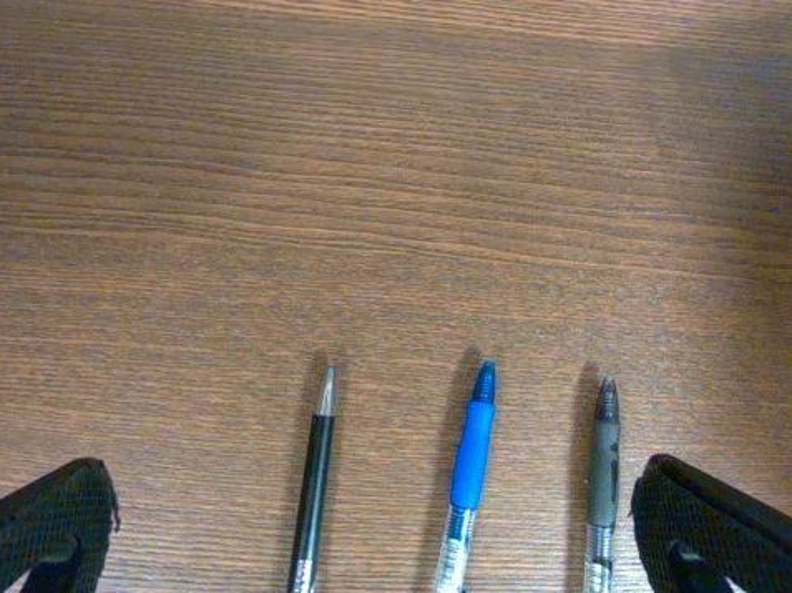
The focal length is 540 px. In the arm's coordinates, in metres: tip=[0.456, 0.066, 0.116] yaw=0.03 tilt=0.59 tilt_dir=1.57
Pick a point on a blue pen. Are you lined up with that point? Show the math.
Blue pen: pixel (472, 457)
Spot straight below the gripper: (373, 420)
Offset right in the image ≈ 0.039 m
Offset up in the image ≈ -0.013 m
Image right, in the arm's axes = (cos(yaw), sin(yaw)) = (cos(0.03), sin(0.03)) = (1.000, 0.030)
Image up, in the arm's axes = (-sin(yaw), cos(yaw)) = (-0.030, 1.000)
Move = offset right * image right + offset up * image up = 0.039 * (1.000, 0.030) + (-0.013) * (-0.030, 1.000) = (0.039, -0.012) m
Target = tip + move = (0.456, 0.066) + (0.039, -0.012) = (0.495, 0.054) m
Distance to move = sqrt(0.039^2 + (-0.012)^2) = 0.041 m
Lined up (within 0.02 m)? 0.041 >= 0.02, so no
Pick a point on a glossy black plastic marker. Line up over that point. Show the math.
Glossy black plastic marker: pixel (317, 460)
Spot straight below the gripper: (373, 420)
Offset right in the image ≈ -0.021 m
Offset up in the image ≈ -0.015 m
Image right, in the arm's axes = (cos(yaw), sin(yaw)) = (cos(0.03), sin(0.03)) = (1.000, 0.030)
Image up, in the arm's axes = (-sin(yaw), cos(yaw)) = (-0.030, 1.000)
Move = offset right * image right + offset up * image up = -0.021 * (1.000, 0.030) + (-0.015) * (-0.030, 1.000) = (-0.021, -0.016) m
Target = tip + move = (0.456, 0.066) + (-0.021, -0.016) = (0.435, 0.050) m
Distance to move = sqrt((-0.021)^2 + (-0.016)^2) = 0.026 m
Lined up already (within 0.02 m)? 0.026 >= 0.02, so no
